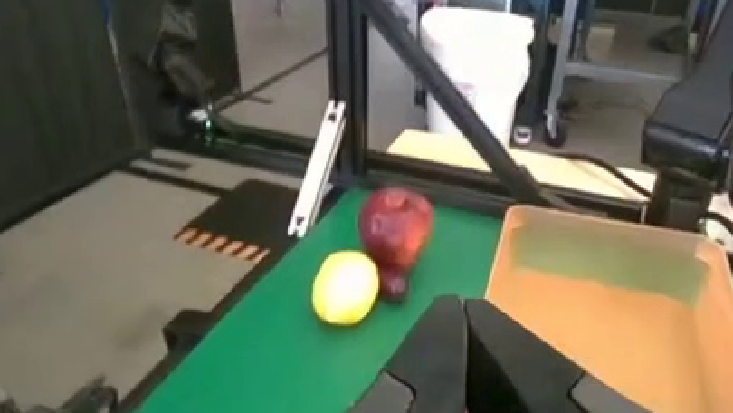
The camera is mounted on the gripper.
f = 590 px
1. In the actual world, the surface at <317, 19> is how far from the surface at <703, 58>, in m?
They're about 4.387 m apart.
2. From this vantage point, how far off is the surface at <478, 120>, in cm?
Somewhere near 60.2 cm.
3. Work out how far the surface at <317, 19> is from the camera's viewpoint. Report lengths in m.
Looks like 4.639 m.
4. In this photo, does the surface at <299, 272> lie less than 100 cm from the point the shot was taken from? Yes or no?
yes
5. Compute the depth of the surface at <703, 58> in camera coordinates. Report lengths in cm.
That's 51.0 cm.
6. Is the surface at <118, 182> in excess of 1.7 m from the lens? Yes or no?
yes
